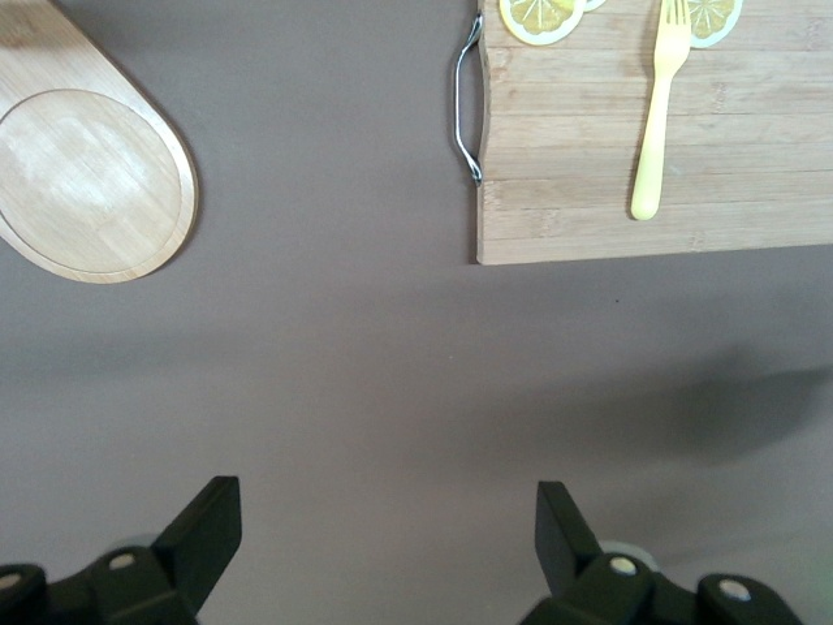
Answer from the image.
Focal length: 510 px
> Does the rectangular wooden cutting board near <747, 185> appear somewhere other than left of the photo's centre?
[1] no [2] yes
2
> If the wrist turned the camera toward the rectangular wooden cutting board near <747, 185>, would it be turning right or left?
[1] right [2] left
1
